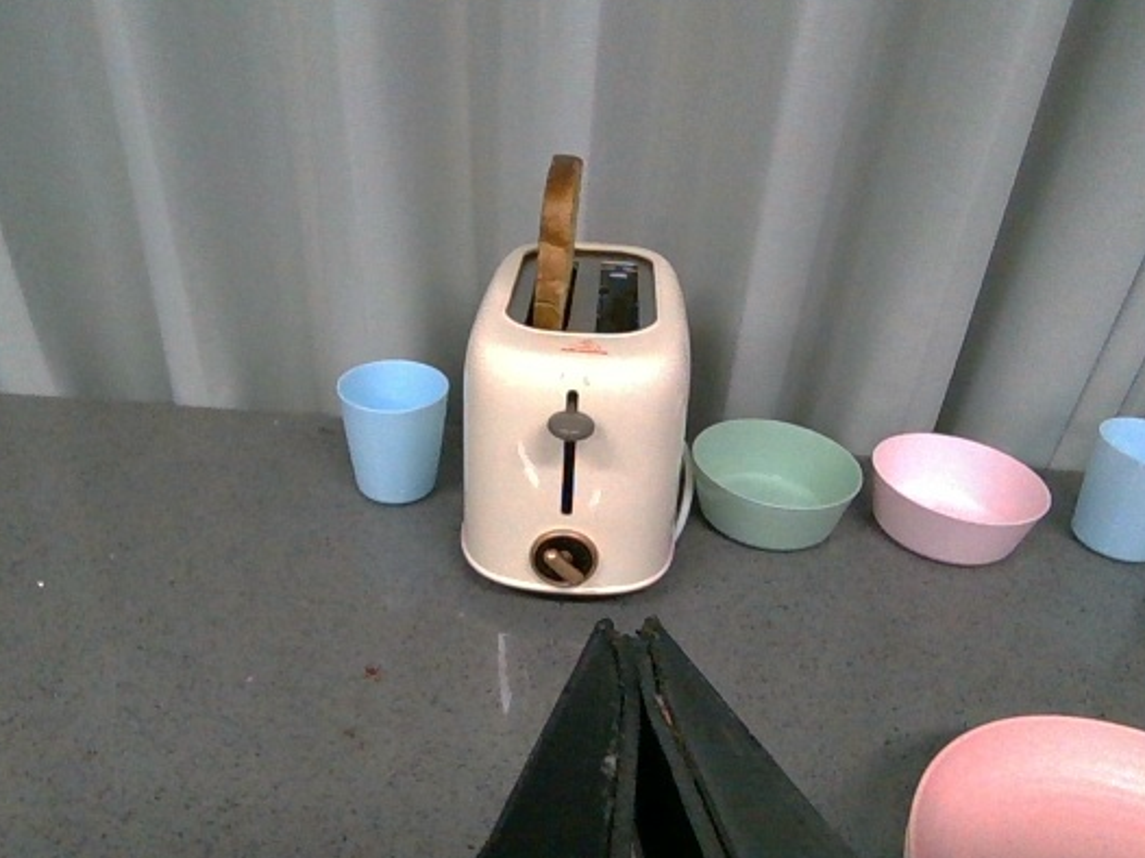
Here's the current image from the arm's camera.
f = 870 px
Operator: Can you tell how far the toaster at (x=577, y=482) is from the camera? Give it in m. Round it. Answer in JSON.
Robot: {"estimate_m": 0.49}
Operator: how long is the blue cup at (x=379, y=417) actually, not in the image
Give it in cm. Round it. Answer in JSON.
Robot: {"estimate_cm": 11}
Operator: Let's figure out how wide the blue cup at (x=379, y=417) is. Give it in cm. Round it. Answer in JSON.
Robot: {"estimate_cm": 7}
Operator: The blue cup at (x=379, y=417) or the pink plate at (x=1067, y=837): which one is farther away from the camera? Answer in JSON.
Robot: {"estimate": "blue cup"}
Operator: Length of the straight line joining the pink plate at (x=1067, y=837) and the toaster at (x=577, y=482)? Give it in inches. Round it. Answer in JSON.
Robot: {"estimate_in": 12}
